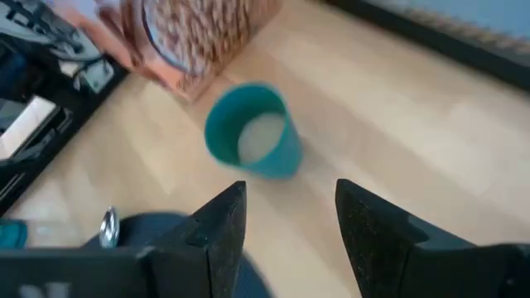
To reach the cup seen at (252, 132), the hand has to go left.
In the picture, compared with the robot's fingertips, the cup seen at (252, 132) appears higher.
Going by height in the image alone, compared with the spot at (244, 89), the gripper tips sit lower.
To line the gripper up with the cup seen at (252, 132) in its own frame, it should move 0.9 inches to the left and 1.2 inches down.
